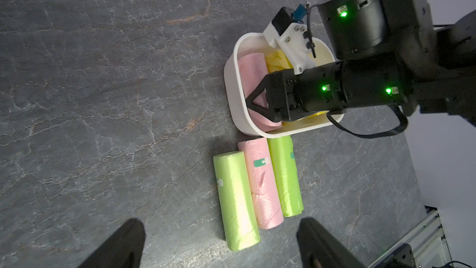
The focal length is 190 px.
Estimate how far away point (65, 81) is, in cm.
25.0
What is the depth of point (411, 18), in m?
0.14
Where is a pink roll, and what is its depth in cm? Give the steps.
Pixel: (267, 207)
Edge pixels: (250, 186), (275, 181)
Size in the image = √((275 - 250)² + (186 - 181)²) = 25 px
Real size ≈ 4.2 cm
Depth = focal length · real size / size in the image = 190 · 4.2 / 25 = 31.9 cm
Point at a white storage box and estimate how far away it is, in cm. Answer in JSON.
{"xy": [252, 42], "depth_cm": 31.6}
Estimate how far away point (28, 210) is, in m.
0.21
